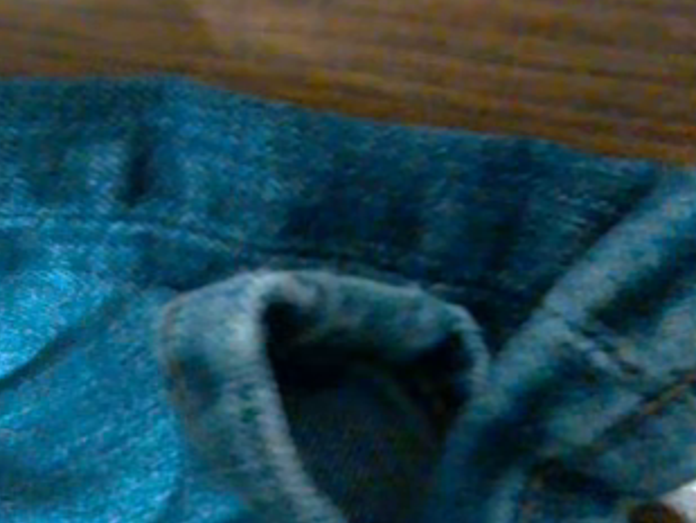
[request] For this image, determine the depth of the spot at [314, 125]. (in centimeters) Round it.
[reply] around 8 centimeters
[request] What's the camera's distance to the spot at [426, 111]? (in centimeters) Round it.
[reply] around 9 centimeters
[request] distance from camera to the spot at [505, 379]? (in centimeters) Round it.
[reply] around 8 centimeters
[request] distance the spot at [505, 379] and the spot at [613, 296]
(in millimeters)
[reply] around 14 millimeters
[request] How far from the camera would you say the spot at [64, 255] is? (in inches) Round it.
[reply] around 4 inches
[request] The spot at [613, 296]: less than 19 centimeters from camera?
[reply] yes
